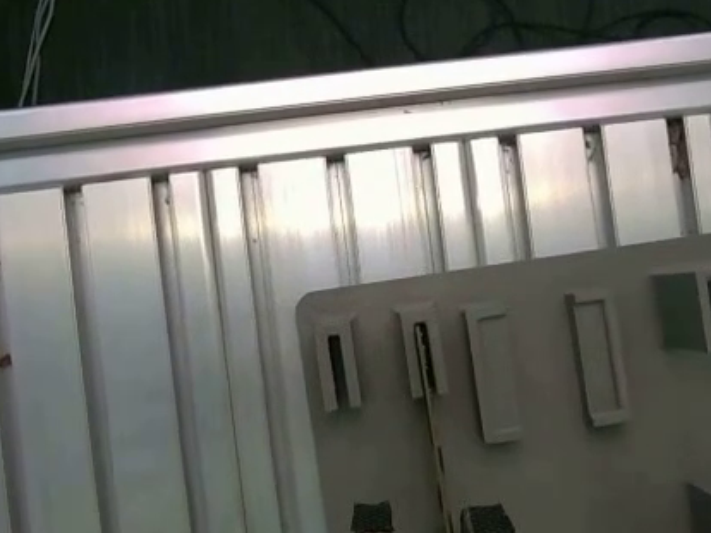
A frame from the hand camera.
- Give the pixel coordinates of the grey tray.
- (612, 489)
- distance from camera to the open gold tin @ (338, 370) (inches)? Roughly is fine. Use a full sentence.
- There isn't an open gold tin in this view.
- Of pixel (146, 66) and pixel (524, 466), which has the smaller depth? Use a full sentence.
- Checking pixel (146, 66) against pixel (524, 466), the one with less depth is pixel (524, 466).
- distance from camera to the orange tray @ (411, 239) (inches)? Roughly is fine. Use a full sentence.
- The camera can't see the orange tray from here.
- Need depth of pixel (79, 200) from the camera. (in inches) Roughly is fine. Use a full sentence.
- Pixel (79, 200) appears at a camera distance of 13 inches.
